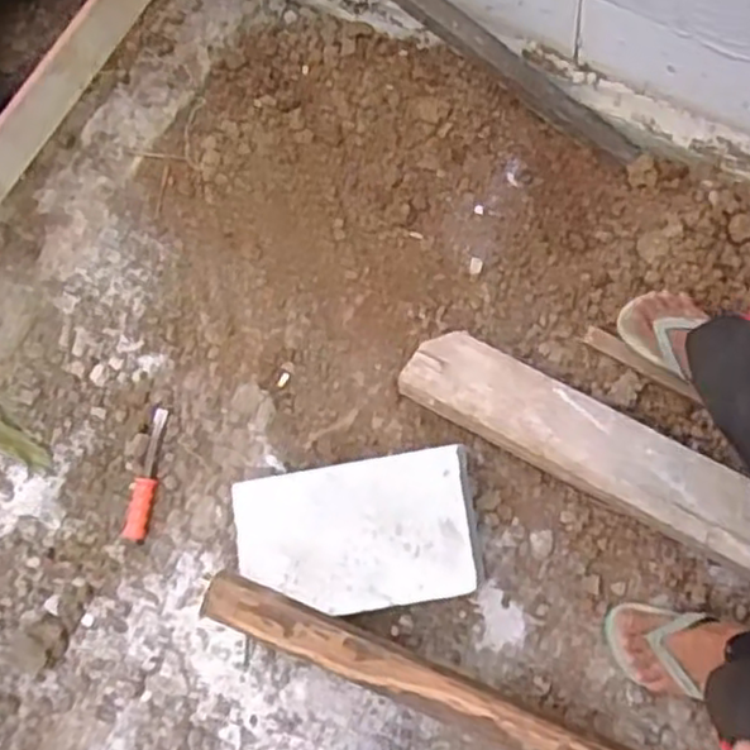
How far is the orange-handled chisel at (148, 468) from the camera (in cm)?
133.0
